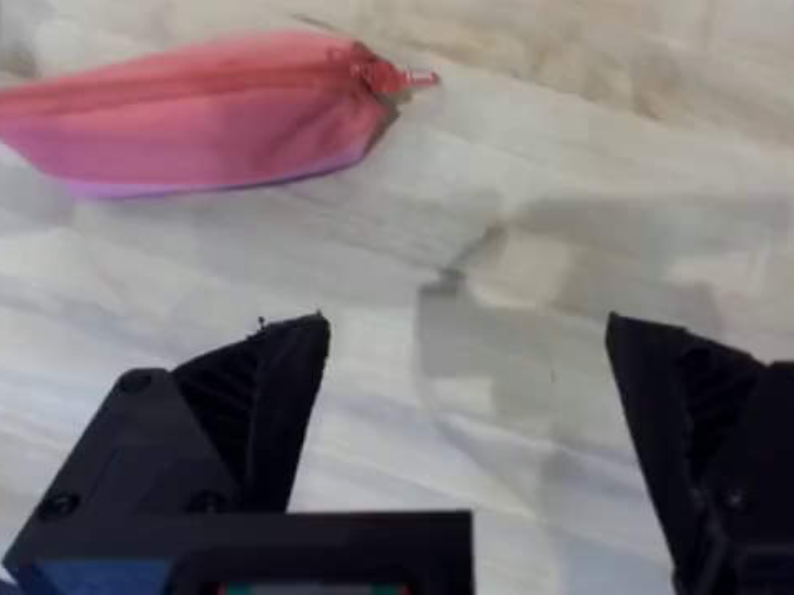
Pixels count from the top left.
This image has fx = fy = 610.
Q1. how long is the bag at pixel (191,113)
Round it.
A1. approx. 0.25m

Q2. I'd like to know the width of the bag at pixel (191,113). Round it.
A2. approx. 0.08m

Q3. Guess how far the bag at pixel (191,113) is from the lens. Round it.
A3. approx. 0.32m

